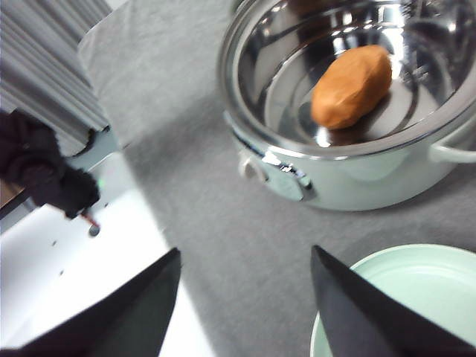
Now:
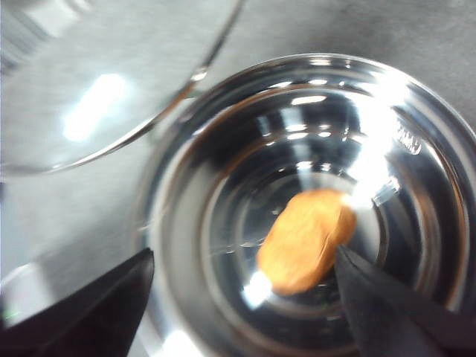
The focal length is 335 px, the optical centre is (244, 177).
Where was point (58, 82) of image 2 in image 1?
[146, 24]
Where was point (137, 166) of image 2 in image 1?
[208, 77]
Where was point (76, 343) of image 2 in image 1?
on the gripper
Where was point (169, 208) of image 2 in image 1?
[245, 62]
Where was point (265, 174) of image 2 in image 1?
[318, 62]
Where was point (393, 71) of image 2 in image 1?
out of view
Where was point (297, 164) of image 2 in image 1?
hidden
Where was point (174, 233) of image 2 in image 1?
[247, 82]
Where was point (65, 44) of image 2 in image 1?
out of view
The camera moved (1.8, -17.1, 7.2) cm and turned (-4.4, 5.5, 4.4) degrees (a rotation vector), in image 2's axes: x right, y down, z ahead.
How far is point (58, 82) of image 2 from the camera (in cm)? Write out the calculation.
In image 1: (146, 24)
Lens distortion: small
Corrected for the turn = (146, 24) rotated by (4.4, -5.5, -4.4) degrees = (92, -5)
Parallax in y = -5 − 82 = -87 px
Pixels from centre = -5 − 177 = -182 px
Depth = (focal length × move down − pixels from centre × move ahead) ÷ parallax = (335 × (-17.1) − (-182) × 7.2) ÷ (-87) = (-5728.5 − (-1310.4)) ÷ (-87) = -4418.1 ÷ (-87) = 50.8 cm
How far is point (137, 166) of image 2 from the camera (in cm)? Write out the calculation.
In image 1: (208, 77)
Lens distortion: small
Corrected for the turn = (208, 77) rotated by (4.4, -5.5, -4.4) degrees = (165, 51)
Parallax in y = 51 − 166 = -115 px
Pixels from centre = 51 − 177 = -126 px
Depth = (focal length × move down − pixels from centre × move ahead) ÷ parallax = (335 × (-17.1) − (-126) × 7.2) ÷ (-115) = (-5728.5 − (-907.2)) ÷ (-115) = -4821.3 ÷ (-115) = 41.9 cm
